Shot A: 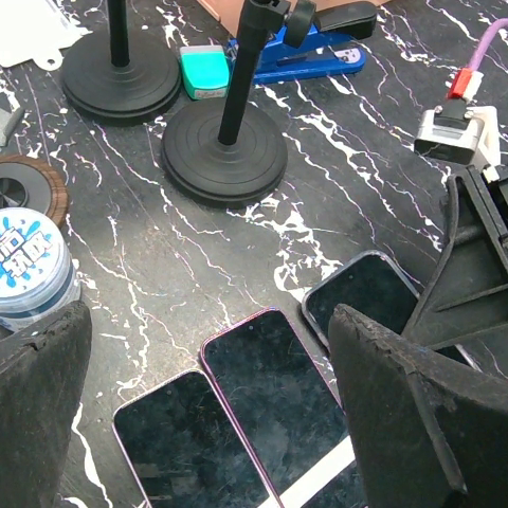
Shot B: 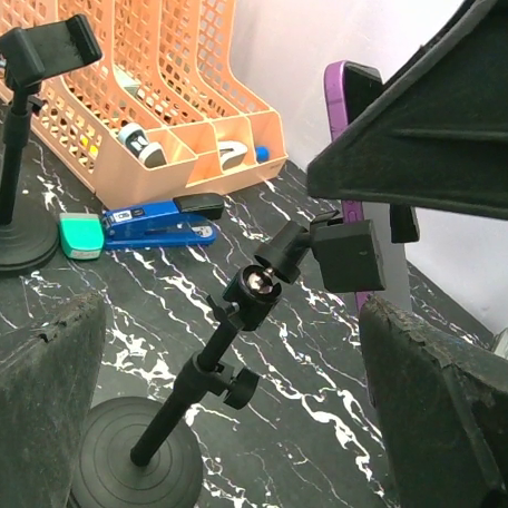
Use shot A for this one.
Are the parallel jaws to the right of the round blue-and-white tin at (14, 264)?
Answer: Yes.
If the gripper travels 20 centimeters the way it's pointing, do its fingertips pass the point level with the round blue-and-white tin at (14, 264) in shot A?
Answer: Yes.
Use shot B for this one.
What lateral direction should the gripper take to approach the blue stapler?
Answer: Left.
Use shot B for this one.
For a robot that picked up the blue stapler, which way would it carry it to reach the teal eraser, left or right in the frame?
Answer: Left.
